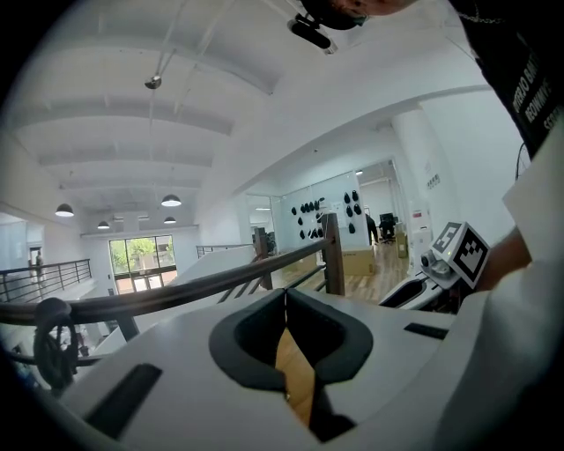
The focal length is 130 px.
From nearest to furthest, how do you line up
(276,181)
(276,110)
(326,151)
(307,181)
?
(276,110) → (326,151) → (307,181) → (276,181)

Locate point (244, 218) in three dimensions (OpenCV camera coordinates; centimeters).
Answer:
(-98.7, -14.8, 332.4)

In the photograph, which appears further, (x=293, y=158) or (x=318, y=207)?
(x=318, y=207)

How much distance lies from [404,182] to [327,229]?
2.318m

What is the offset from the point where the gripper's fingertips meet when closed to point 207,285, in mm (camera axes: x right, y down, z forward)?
(-309, 191, 353)

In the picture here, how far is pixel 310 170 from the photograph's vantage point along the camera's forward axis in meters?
3.582

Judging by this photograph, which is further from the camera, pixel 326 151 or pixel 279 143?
pixel 326 151

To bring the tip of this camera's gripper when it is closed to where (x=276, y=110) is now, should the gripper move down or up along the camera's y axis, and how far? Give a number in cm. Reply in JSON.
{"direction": "up", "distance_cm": 182.7}

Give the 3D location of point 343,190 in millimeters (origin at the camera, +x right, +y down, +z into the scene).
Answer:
(1464, -830, 3031)

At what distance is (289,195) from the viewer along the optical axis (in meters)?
4.151

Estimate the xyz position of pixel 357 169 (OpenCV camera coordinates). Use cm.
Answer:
(174.9, -130.4, 277.3)

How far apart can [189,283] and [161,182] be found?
509.0 cm

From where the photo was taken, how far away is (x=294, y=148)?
1.540 m

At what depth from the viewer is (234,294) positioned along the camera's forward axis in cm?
183.8

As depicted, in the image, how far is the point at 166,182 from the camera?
355.7cm

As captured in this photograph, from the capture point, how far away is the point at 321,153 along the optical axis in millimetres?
3311

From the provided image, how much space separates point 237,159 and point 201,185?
8.916ft

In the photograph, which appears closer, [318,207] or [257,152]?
[257,152]

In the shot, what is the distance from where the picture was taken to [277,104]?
65.73 inches

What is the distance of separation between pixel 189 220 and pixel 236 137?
418.8 cm

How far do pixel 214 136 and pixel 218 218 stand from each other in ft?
7.644

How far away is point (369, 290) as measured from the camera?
71.27 inches

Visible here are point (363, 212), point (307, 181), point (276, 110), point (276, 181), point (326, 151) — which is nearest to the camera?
point (276, 110)

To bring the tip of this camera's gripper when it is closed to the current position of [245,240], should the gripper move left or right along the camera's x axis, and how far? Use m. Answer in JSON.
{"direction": "left", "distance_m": 0.945}

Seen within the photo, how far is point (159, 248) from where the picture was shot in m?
4.462

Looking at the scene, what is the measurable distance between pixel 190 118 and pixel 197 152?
1212mm

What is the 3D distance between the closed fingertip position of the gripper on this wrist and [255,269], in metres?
0.576
